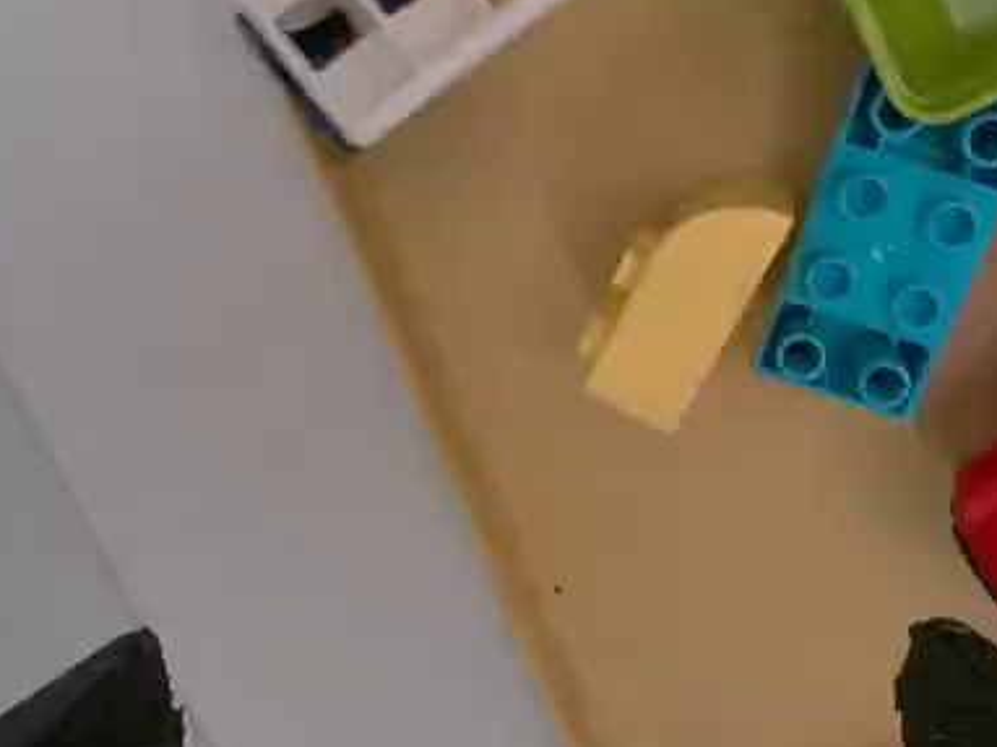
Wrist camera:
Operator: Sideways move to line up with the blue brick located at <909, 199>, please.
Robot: Right: 6.9 cm
